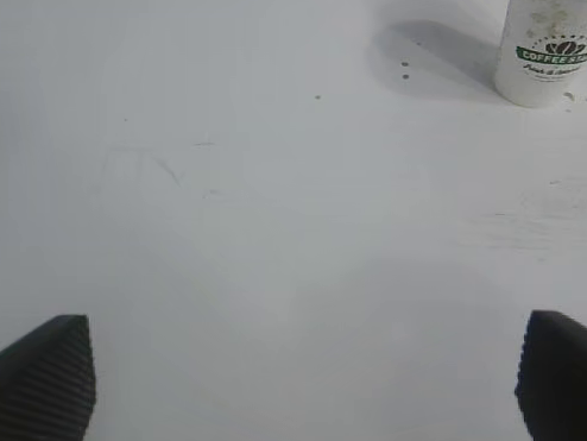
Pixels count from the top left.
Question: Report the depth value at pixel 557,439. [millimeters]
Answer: 109 millimeters.

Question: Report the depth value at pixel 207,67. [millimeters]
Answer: 479 millimeters.

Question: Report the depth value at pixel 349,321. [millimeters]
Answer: 371 millimeters.

